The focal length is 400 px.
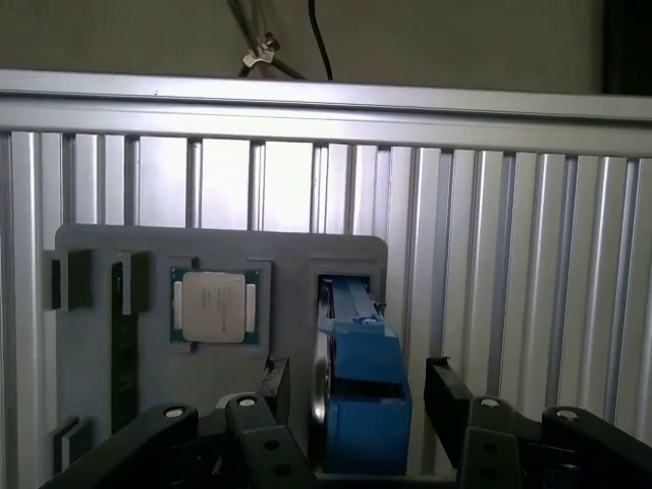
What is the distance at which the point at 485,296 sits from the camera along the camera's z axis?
10.16 inches

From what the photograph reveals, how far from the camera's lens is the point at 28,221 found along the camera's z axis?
25.2cm

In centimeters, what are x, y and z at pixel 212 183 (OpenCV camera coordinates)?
(-7.3, -4.0, 25.2)

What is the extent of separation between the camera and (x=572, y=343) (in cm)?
26.1

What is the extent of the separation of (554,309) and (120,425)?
0.919ft

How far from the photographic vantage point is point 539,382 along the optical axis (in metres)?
0.26

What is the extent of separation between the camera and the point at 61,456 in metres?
0.23

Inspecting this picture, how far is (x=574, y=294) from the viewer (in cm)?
25.9

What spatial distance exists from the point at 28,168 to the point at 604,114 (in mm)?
367

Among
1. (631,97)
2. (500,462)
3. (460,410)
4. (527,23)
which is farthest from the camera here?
(527,23)

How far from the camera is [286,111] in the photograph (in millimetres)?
250

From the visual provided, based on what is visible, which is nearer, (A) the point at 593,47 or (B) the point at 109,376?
(B) the point at 109,376

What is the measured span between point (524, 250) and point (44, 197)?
1.015ft

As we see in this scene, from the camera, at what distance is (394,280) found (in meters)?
0.26

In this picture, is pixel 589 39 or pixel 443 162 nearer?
pixel 443 162

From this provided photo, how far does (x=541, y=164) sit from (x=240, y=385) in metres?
0.24

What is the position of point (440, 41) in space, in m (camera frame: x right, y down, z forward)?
(0.292, -0.533, 1.027)
